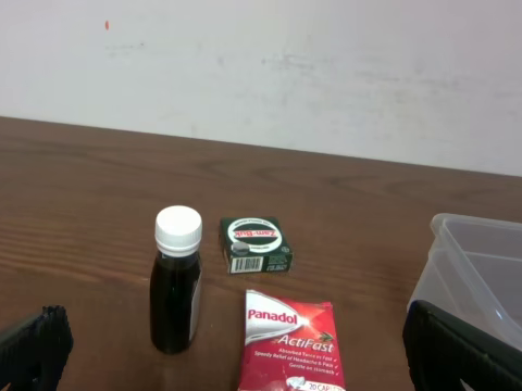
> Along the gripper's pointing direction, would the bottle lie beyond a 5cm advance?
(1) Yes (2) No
1
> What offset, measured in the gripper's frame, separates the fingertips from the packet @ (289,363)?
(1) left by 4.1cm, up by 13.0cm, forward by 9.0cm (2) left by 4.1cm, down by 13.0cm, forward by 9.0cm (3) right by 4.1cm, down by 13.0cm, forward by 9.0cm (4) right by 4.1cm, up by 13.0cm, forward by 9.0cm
3
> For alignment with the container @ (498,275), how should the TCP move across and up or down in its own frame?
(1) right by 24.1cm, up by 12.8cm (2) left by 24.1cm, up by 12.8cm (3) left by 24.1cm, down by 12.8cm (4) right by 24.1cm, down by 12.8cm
4
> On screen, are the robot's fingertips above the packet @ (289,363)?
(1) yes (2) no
1
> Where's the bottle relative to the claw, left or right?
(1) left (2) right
1
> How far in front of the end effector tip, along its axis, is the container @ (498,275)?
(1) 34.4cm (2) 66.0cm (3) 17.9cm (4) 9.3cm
3
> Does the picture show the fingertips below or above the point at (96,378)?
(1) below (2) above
2
